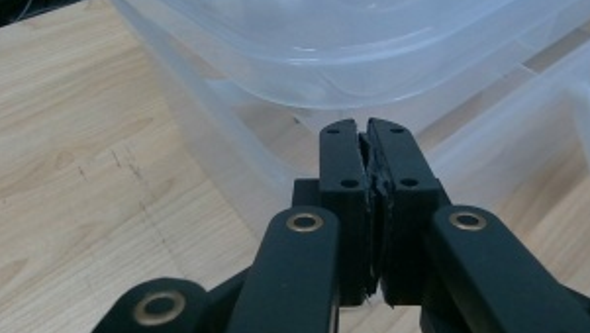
distance from camera to pixel (553, 171)? Answer: 9.5 inches.
What distance separates pixel (28, 202) from the camera? Answer: 10.1 inches.
how far away is pixel (553, 171) from pixel (183, 183) Answer: 8.7 inches.
